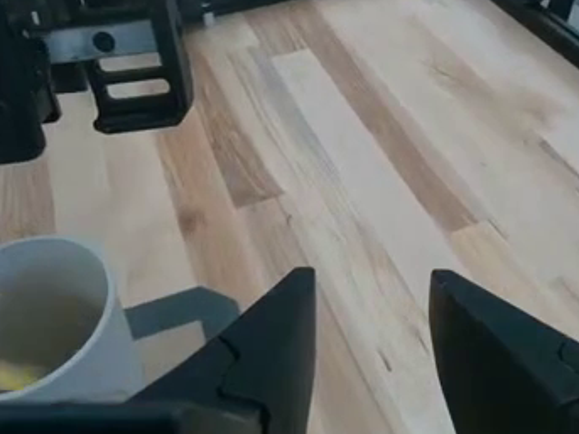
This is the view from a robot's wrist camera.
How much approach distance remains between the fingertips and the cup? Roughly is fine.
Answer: Approx. 14 centimetres.
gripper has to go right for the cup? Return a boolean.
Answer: False
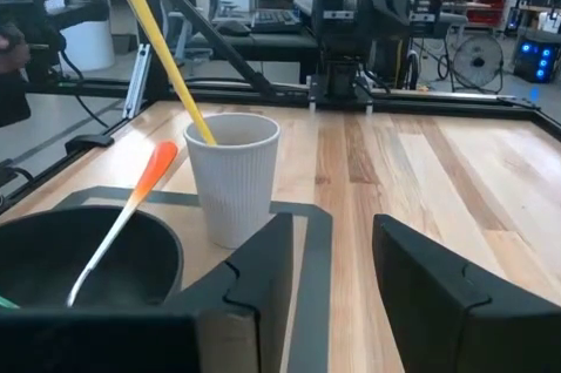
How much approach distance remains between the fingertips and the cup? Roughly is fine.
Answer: Approx. 18 centimetres.
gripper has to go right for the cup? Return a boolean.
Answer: False
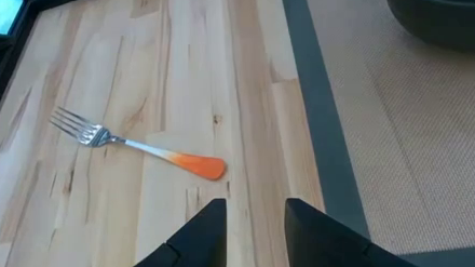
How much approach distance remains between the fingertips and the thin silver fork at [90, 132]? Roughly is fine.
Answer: Approx. 28 centimetres.
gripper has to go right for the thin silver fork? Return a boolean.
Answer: False
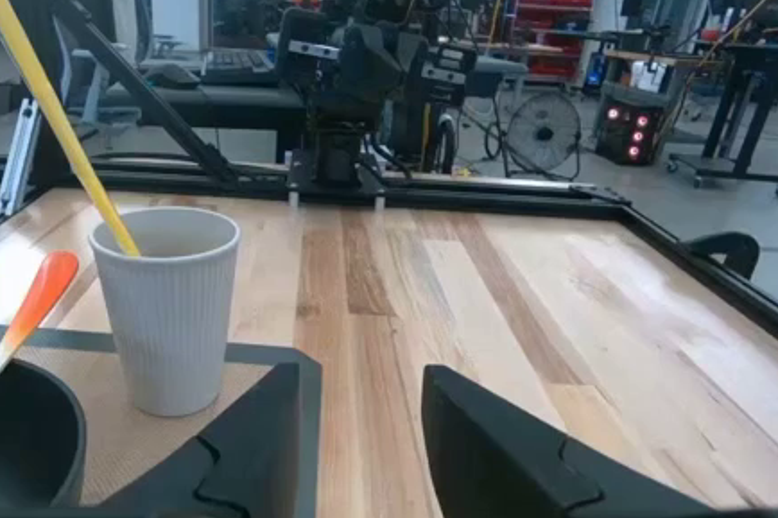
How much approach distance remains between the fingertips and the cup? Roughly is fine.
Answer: Approx. 18 centimetres.
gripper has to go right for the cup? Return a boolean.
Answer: False
